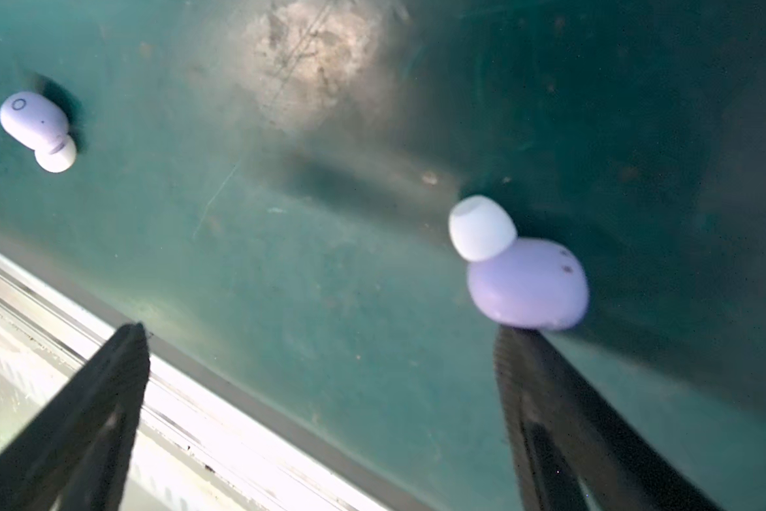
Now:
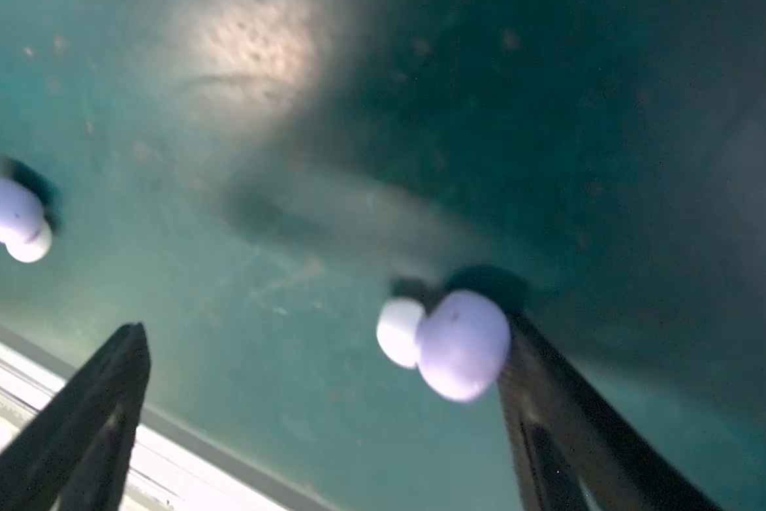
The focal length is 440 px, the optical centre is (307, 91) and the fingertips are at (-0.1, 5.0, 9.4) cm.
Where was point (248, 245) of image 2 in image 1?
[243, 140]
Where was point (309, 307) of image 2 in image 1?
[301, 202]
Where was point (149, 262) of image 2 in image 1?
[159, 170]
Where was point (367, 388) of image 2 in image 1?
[360, 290]
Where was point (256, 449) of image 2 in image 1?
[265, 378]
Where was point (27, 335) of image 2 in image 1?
[65, 271]
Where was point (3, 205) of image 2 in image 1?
[32, 112]
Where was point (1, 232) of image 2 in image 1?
[30, 138]
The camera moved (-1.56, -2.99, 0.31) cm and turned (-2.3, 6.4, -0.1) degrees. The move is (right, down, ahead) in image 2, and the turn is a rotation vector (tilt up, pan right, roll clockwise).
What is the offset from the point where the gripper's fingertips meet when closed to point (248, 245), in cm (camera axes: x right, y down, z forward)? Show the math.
Match in image 1: (243, 140)
Lens distortion: small
With the camera's turn undone = (243, 140) rotated by (2.3, -6.4, 0.1) degrees = (192, 123)
Shift in y = 123 - 245 = -122 px
Pixels from centre = 123 - 91 = 32 px
Depth = (focal length × move down - pixels from centre × move ahead) / shift = (440 × (-2.99) - 32 × 0.31) / (-122) = (-1315.6 - 9.92) / (-122) = -1325.52 / (-122) = 10.9 cm
Right of the camera ≈ -1.5 cm
Down from the camera ≈ 3.6 cm
Offset = (right, down, depth) - fingertips = (-1.5, 3.6, 10.9) - (-0.1, 5.0, 9.4) = (-1.4, -1.4, 1.5) cm
Is that point where the fingertips would close? no
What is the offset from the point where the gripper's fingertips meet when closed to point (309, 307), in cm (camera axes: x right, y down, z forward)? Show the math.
Match in image 1: (301, 202)
Lens distortion: small
With the camera's turn undone = (301, 202) rotated by (2.3, -6.4, 0.1) degrees = (252, 184)
Shift in y = 184 - 307 = -123 px
Pixels from centre = 184 - 91 = 93 px
Depth = (focal length × move down - pixels from centre × move ahead) / shift = (440 × (-2.99) - 93 × 0.31) / (-123) = (-1315.6 - 28.83) / (-123) = -1344.43 / (-123) = 10.9 cm
Right of the camera ≈ 0.1 cm
Down from the camera ≈ 5.1 cm
Offset = (right, down, depth) - fingertips = (0.1, 5.1, 10.9) - (-0.1, 5.0, 9.4) = (0.2, 0.1, 1.5) cm
Is that point where the fingertips would close? maybe
